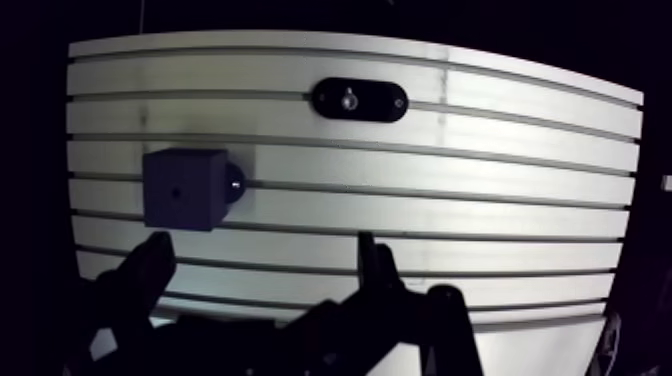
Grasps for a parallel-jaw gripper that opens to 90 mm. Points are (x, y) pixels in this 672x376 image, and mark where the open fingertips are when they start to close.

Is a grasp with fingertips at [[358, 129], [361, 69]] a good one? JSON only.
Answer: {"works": true}

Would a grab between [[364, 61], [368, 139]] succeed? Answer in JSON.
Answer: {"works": true}

